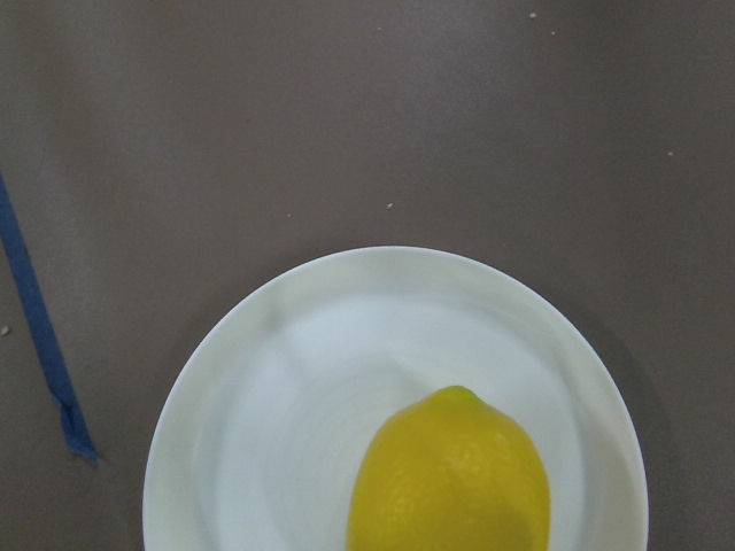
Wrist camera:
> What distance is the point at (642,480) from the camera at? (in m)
The depth is 0.192 m.
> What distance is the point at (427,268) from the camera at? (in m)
The depth is 0.218 m.
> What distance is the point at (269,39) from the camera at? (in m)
The depth is 0.259 m.
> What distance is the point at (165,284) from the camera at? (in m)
The depth is 0.237 m.
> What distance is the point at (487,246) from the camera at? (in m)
The depth is 0.234 m.
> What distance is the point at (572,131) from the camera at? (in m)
The depth is 0.243 m.
